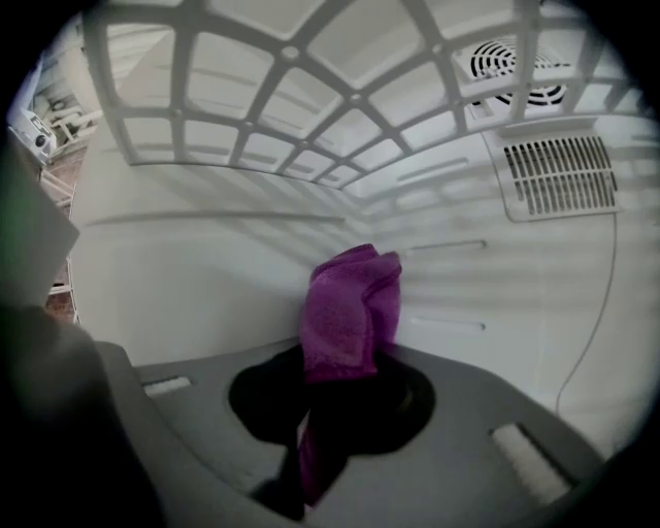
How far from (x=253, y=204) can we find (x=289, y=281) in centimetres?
5.3

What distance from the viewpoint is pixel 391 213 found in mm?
128

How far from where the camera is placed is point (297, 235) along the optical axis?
4.11 inches

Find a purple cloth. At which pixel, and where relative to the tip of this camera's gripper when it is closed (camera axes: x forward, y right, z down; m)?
[350, 305], offset (-0.026, 0.016, -0.029)

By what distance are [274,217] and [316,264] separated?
0.145 ft

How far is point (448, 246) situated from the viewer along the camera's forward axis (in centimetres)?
10.0

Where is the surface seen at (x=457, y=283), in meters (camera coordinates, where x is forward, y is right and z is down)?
(0.098, 0.093, 0.017)

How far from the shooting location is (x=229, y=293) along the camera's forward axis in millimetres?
74

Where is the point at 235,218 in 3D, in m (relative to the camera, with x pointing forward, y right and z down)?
(0.077, -0.054, -0.023)

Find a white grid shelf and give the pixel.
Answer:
(309,92)

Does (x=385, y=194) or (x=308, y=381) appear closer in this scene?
(x=308, y=381)

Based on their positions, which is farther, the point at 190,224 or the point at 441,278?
the point at 441,278

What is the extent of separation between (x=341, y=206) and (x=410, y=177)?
0.209 feet

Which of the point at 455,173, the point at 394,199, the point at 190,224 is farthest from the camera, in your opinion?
the point at 394,199

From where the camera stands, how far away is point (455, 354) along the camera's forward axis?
0.321 ft

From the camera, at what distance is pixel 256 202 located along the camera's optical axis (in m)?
0.085

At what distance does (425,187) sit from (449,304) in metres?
0.094

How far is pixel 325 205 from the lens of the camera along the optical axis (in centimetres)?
12.2

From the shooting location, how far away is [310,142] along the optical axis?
0.071 metres
